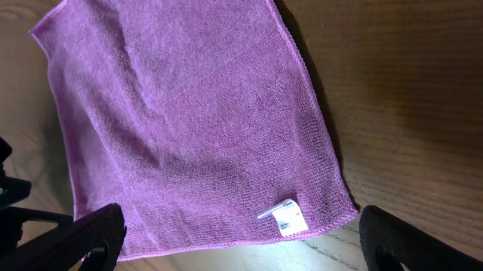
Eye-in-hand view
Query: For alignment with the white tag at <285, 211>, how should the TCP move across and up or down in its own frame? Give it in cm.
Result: Right 3.1 cm, down 4.5 cm.
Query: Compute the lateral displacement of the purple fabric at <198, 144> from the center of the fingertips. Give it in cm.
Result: Left 3.4 cm.
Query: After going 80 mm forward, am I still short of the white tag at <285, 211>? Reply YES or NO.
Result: NO.
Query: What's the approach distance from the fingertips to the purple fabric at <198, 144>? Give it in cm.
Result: 10.8 cm.
